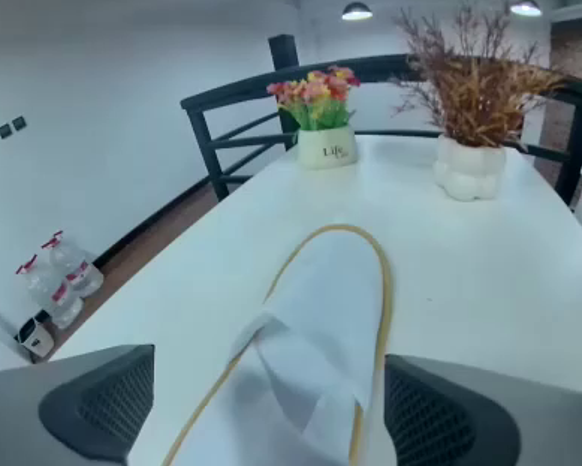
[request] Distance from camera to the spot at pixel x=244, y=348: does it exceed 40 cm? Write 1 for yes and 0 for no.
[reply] 0
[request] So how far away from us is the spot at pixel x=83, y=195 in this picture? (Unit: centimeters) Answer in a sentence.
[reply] From the lens, the spot at pixel x=83, y=195 is about 143 cm away.
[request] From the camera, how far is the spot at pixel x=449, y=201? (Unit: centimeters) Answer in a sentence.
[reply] From the lens, the spot at pixel x=449, y=201 is about 30 cm away.
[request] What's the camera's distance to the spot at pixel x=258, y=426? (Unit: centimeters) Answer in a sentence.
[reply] From the lens, the spot at pixel x=258, y=426 is about 12 cm away.
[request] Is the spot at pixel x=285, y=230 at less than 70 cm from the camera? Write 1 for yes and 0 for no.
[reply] 1
